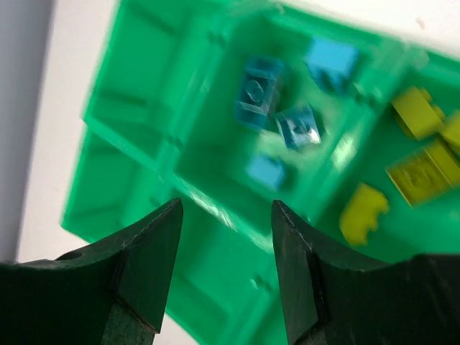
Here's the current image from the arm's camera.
Question: can u tell if the yellow-green lego near (x=368, y=203) is left or right of gripper
Answer in JSON.
Answer: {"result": "right"}

Question: Is the gripper going to be short of the blue brick near (x=266, y=170) even after moving 50 millimetres in the direction it points? Answer in JSON.
Answer: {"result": true}

Question: Ignoring left-right and up-down, how far ahead of the fingers along the tool axis is the yellow-green lego near (x=368, y=203) (millimetres)? Answer in JSON.
Answer: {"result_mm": 40}

Question: The blue brick near (x=266, y=170) — left of the gripper or not? Answer in JSON.
Answer: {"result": false}

